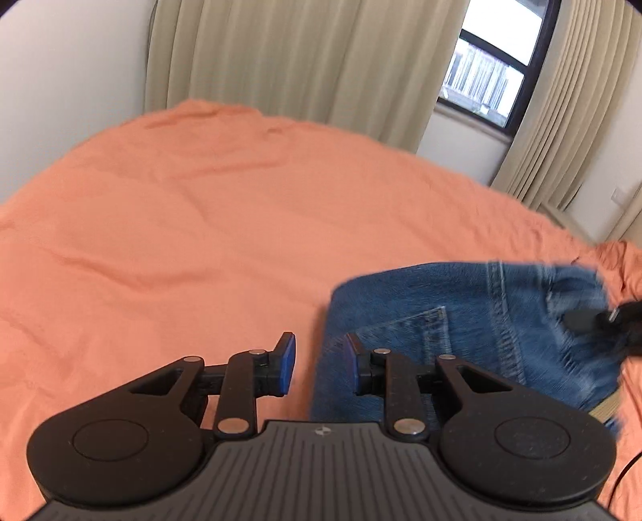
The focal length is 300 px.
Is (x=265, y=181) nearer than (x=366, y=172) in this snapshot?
Yes

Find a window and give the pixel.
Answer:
(490, 76)

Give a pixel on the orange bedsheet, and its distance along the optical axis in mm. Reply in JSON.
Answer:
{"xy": [201, 221], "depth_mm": 335}

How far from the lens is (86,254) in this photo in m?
0.245

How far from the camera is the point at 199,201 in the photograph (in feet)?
1.193

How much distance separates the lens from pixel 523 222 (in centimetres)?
64.8

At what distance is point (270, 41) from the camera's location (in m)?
0.958

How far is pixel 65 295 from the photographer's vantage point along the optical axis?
0.672 ft

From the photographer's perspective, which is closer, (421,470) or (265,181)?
(421,470)

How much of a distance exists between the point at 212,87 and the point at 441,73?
0.993 meters

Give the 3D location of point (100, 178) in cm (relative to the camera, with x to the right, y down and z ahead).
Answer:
(-33.0, -14.1, 34.7)

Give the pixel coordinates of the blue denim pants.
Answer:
(462, 321)

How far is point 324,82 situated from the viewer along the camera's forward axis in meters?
1.080

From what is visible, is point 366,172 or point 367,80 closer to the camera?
point 366,172

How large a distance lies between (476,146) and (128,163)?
1548 mm

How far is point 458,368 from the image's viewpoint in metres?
0.089

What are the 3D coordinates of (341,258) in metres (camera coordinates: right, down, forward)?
(0.022, -0.017, 0.351)

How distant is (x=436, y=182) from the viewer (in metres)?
0.643

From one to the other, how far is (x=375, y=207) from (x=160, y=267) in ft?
1.081

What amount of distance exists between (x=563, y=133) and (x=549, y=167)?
0.211 m
